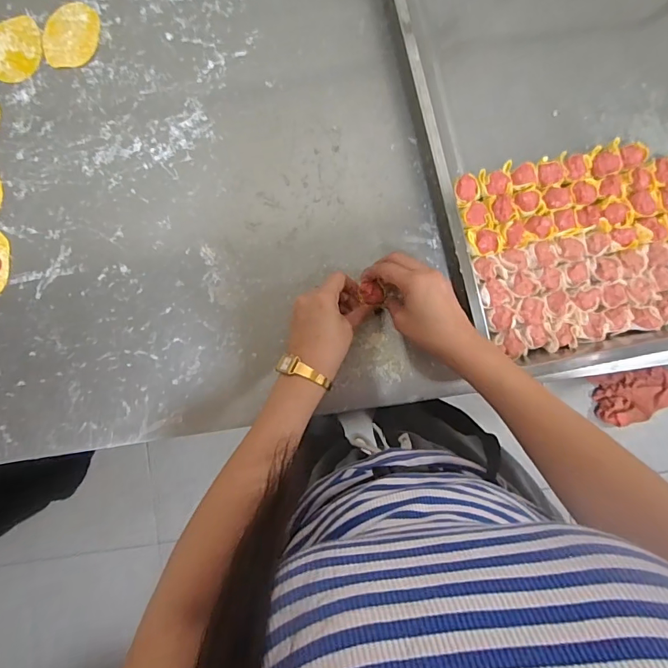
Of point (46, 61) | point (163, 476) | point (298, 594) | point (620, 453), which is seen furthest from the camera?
point (163, 476)

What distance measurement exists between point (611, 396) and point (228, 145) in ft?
4.186

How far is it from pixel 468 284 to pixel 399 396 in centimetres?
14.7

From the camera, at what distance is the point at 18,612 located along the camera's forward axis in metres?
1.355

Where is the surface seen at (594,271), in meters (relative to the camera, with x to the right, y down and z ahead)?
(0.280, -0.074, 0.485)

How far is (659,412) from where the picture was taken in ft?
4.526

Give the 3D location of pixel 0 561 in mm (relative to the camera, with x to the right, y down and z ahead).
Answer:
(-1040, 692, 1311)

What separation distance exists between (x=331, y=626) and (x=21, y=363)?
0.482m

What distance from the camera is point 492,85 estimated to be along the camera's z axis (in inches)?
20.35

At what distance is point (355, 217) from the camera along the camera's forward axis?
1.640 feet

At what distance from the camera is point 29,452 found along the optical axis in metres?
0.482

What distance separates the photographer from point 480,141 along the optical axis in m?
0.502

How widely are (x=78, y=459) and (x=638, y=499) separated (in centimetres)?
130.2

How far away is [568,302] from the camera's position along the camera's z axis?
48.1 centimetres

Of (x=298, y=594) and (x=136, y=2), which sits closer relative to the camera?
(x=298, y=594)

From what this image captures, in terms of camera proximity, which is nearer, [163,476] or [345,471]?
[345,471]

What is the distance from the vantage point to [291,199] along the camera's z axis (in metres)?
0.495

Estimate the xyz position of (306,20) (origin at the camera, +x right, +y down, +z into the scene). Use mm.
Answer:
(-36, -395, 488)

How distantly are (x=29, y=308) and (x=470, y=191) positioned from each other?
1.766 ft

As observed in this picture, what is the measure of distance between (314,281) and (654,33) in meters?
0.518

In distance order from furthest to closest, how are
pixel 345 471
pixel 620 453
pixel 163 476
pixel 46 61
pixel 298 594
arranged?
pixel 163 476
pixel 46 61
pixel 345 471
pixel 620 453
pixel 298 594

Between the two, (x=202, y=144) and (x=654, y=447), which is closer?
(x=202, y=144)

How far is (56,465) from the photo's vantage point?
1116 mm
